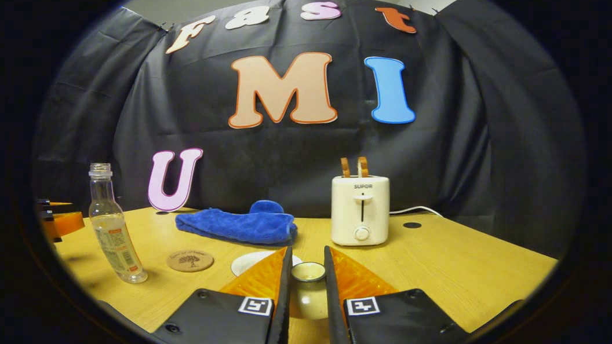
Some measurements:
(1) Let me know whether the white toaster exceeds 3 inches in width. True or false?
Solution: true
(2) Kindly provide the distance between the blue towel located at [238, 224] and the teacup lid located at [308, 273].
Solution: approximately 14.7 inches
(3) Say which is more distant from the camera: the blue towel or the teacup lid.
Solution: the blue towel
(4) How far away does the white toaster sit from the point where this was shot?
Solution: approximately 14.4 inches
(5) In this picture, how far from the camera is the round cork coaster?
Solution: approximately 9.8 inches
